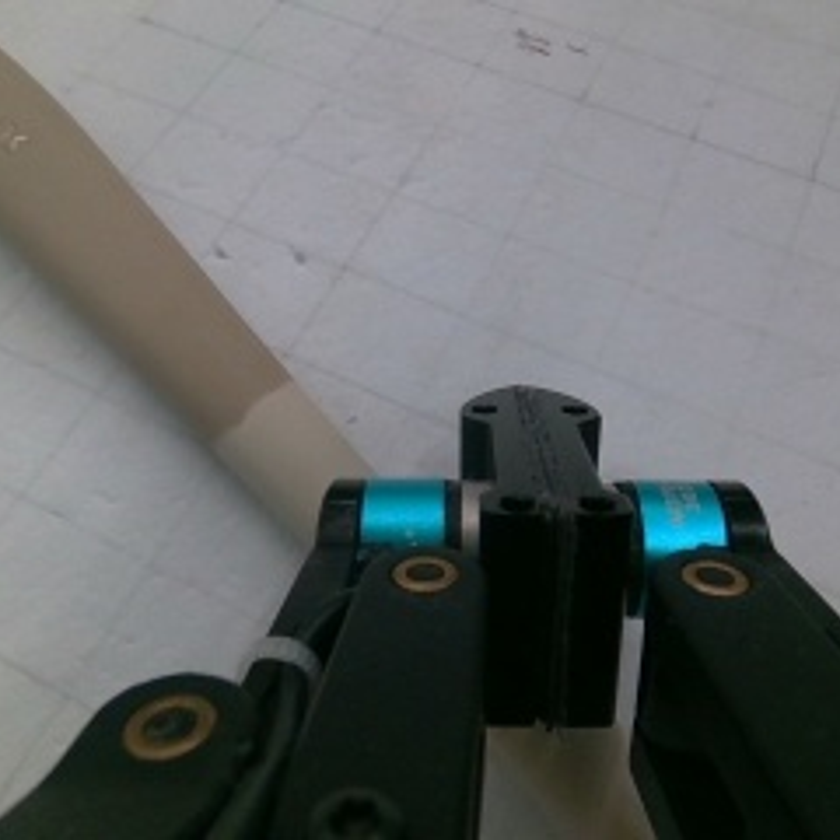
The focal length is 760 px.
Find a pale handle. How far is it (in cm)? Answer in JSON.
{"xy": [1, 141], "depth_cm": 12.7}
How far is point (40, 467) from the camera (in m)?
0.115
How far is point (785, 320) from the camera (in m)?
0.131
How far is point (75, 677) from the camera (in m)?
0.102
